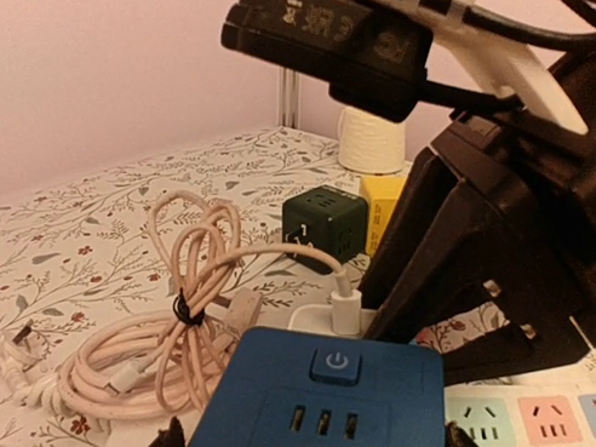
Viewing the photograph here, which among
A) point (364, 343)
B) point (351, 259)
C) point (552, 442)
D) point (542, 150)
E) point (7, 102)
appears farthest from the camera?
point (7, 102)

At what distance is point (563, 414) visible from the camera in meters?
0.18

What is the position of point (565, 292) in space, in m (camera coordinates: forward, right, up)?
(0.092, 0.070, -0.018)

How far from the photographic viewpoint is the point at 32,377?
0.23 m

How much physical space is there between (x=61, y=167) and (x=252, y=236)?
37.6cm

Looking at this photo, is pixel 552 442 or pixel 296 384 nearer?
pixel 296 384

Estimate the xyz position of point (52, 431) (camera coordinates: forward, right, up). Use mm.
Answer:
(195, -148, -122)

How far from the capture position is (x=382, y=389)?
3.85 inches

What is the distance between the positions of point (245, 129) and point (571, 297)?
0.77m

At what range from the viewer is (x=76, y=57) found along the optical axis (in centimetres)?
53.2

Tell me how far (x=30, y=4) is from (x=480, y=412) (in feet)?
2.23

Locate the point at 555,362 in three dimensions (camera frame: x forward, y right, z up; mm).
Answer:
(105, 79, -42)

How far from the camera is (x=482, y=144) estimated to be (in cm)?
10.9

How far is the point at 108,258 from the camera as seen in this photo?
1.222ft

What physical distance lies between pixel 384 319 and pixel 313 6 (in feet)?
0.29

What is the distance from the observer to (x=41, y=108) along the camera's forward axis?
0.52 meters

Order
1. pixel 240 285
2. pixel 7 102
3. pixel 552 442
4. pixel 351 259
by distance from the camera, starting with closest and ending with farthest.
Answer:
1. pixel 552 442
2. pixel 240 285
3. pixel 351 259
4. pixel 7 102

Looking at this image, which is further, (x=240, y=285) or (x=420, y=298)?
(x=240, y=285)

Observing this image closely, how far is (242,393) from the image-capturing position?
0.320 ft

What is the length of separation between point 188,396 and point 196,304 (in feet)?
0.24

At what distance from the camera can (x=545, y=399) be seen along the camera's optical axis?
18.8 centimetres

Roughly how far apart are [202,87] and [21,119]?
330 mm
